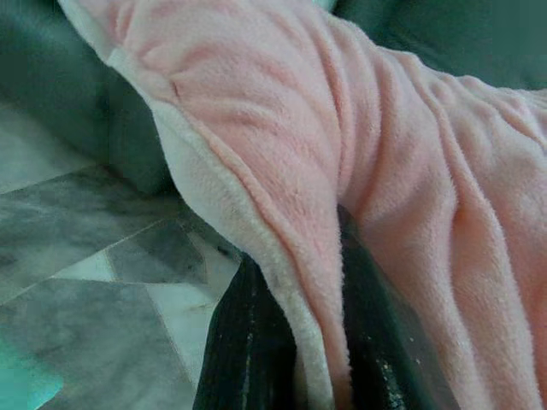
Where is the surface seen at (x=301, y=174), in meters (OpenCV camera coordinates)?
(0.004, -0.006, 0.066)

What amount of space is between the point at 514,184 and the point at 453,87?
0.05 m

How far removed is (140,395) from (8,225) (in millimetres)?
553

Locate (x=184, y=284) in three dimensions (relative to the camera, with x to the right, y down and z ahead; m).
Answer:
(-0.251, 0.204, 0.916)

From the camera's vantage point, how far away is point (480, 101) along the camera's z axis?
13.8 centimetres

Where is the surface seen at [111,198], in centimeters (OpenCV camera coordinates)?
(-48.8, -2.3, 100.6)

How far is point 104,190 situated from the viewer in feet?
3.32

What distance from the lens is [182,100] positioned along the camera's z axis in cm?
7.5

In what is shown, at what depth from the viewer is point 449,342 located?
2.83 inches

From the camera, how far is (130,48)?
0.290 feet

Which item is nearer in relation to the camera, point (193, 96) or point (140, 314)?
point (193, 96)

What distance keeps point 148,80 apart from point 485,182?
101 millimetres

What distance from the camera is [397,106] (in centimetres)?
10.8

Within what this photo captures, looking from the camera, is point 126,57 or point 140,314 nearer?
point 126,57

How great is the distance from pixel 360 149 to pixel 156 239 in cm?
95.0

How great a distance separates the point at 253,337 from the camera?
0.06 metres

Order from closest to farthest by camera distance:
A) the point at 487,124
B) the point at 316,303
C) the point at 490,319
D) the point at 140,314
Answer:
the point at 316,303 → the point at 490,319 → the point at 487,124 → the point at 140,314

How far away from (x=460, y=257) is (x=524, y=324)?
0.02m

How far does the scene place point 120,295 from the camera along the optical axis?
855 millimetres

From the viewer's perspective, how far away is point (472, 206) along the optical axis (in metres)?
0.10

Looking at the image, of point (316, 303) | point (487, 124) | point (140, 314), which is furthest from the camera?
point (140, 314)

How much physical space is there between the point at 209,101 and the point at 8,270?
1.00 meters

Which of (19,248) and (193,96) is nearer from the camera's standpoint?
(193,96)
